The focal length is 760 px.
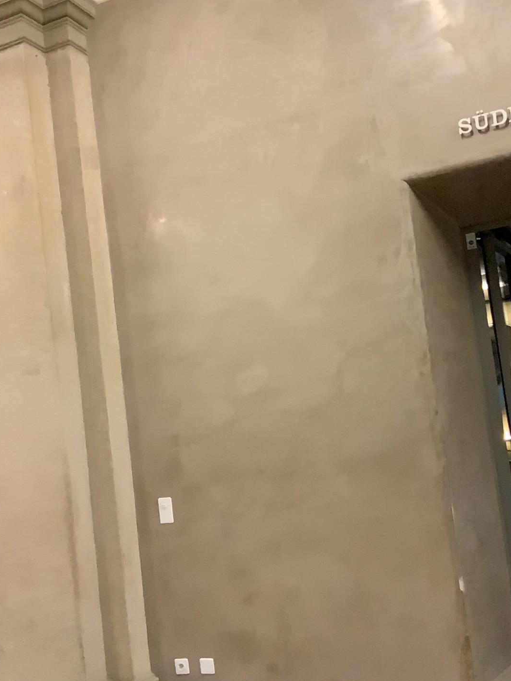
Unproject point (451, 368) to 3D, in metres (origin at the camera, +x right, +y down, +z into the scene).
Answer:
(1.02, 0.15, 3.93)

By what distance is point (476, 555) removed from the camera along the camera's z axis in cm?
398

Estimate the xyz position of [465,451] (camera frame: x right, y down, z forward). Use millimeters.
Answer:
(1104, 580, 3979)

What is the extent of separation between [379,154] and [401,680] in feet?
8.71

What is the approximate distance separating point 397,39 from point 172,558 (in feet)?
10.0

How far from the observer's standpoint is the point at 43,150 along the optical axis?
4481 millimetres

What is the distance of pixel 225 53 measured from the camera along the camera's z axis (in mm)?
4297

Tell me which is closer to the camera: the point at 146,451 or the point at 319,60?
the point at 319,60

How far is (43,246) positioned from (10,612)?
209 centimetres

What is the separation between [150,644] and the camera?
14.2 feet

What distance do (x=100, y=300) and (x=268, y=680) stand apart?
2.32 m

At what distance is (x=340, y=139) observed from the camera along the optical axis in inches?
157

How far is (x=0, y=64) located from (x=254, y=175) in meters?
1.68

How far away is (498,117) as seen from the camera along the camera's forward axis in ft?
12.1

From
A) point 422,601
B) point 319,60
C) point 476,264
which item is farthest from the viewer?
point 476,264

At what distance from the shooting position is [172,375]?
437 centimetres

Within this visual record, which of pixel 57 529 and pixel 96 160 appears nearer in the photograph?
pixel 57 529

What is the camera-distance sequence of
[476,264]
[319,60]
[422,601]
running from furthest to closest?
[476,264], [319,60], [422,601]

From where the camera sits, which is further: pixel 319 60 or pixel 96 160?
pixel 96 160

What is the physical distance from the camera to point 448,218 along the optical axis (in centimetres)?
411

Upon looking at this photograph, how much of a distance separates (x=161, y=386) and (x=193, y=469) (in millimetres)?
507

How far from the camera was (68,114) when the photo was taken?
4541 millimetres

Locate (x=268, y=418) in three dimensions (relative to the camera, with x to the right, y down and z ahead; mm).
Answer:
(73, 424, 4120)
